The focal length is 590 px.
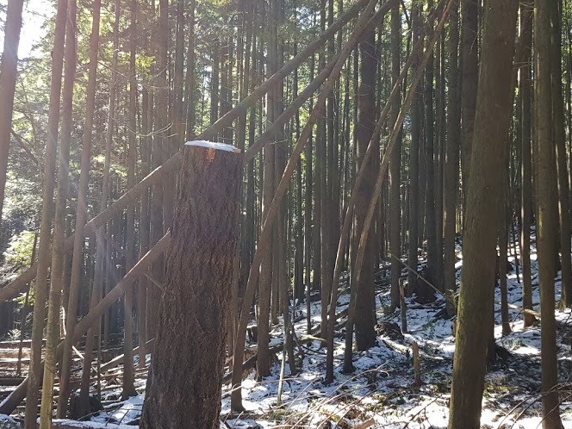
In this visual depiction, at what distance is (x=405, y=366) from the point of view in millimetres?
9581

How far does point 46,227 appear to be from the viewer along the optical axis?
18.1 ft

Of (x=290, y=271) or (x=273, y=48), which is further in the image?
(x=290, y=271)

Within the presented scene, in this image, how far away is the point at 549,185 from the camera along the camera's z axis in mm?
5629

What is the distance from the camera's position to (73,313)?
605 cm

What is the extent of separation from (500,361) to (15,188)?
49.2ft

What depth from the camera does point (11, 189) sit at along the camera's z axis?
732 inches

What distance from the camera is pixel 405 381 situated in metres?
8.58

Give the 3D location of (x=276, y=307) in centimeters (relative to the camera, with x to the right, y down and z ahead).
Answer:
(-29, 257, 1650)

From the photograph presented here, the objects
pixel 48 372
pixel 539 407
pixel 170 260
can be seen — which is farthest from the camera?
pixel 539 407

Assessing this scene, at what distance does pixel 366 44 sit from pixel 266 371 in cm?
605

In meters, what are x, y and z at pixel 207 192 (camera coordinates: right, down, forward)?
(-0.43, -0.12, 3.23)

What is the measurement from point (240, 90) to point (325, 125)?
3.31 metres

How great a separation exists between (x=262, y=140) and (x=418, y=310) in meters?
9.24

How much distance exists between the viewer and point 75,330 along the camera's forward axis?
5997 millimetres

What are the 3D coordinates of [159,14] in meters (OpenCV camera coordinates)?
(-2.26, -3.59, 10.47)

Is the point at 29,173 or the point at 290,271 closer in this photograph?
the point at 29,173

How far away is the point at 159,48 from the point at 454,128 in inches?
226

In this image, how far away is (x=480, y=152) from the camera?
440cm

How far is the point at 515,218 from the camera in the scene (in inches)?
758

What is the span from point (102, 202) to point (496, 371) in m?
6.02

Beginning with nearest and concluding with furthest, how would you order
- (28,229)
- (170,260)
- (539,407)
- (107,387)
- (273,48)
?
(170,260) → (539,407) → (273,48) → (107,387) → (28,229)

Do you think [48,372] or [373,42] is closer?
[48,372]
